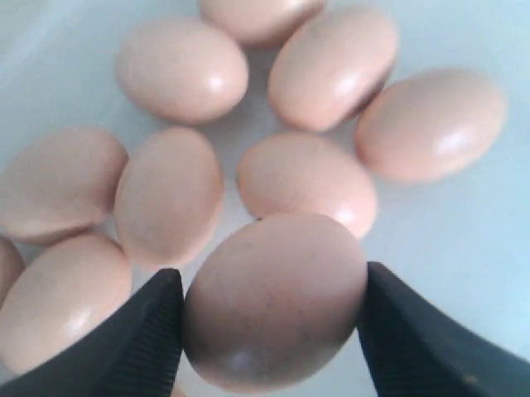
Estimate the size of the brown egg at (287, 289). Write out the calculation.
Actual size ~ 5.0 cm
Endpoints: (201, 376), (347, 230)
Apparent size = sqrt((347 - 201)**2 + (376 - 230)**2) = 206 px
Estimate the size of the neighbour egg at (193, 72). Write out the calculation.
Actual size ~ 5.2 cm
Endpoints: (118, 55), (247, 84)
Apparent size = sqrt((247 - 118)**2 + (84 - 55)**2) = 132 px
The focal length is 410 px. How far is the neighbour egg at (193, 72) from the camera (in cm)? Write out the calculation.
Distance = focal length * actual size / apparent size = 410 * 5.2 / 132 = 16.2 cm
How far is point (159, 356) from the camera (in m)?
0.07
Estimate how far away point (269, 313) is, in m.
0.09
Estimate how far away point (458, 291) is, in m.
0.18
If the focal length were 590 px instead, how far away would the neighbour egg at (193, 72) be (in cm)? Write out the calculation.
Distance = focal length * actual size / apparent size = 590 * 5.2 / 132 = 23.2 cm
